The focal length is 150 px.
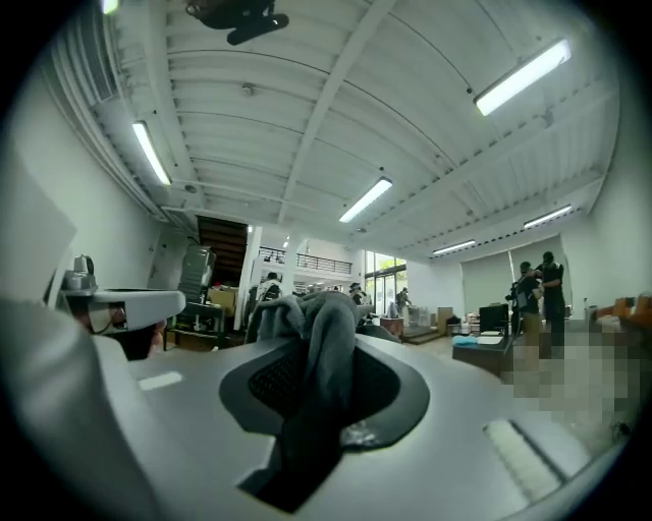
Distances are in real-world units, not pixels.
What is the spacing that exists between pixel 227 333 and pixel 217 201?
8.654ft

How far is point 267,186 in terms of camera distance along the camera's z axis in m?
2.36

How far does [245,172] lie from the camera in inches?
79.29

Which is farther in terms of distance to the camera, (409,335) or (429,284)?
(429,284)

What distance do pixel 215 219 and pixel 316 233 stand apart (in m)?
2.46

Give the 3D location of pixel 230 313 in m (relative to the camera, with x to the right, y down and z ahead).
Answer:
(-1.801, 1.053, 2.481)

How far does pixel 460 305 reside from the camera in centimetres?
396.6

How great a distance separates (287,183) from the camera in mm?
2126

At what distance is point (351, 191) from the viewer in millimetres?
2395

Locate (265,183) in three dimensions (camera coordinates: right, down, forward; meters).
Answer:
(-1.029, -1.217, 2.290)

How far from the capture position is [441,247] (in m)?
3.67

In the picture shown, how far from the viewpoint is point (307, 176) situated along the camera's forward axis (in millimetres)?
2113

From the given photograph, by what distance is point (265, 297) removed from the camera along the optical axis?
2.06 metres

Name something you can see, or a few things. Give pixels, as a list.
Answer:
- grey cloth (318, 351)

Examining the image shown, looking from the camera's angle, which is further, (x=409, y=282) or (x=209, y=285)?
(x=409, y=282)

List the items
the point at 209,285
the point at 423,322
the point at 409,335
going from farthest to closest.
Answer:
the point at 423,322
the point at 409,335
the point at 209,285

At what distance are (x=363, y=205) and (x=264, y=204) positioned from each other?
191.9 centimetres

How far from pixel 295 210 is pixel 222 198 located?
60.19 inches
